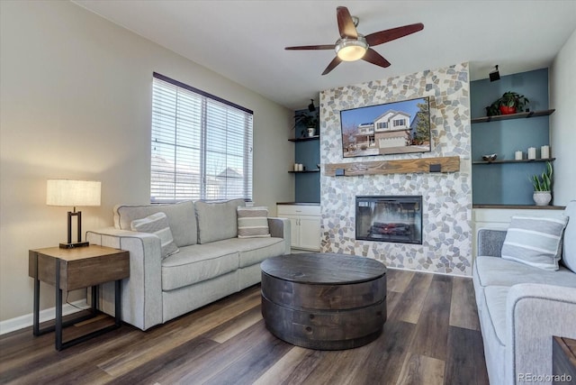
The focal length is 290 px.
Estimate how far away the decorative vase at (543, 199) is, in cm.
353.3
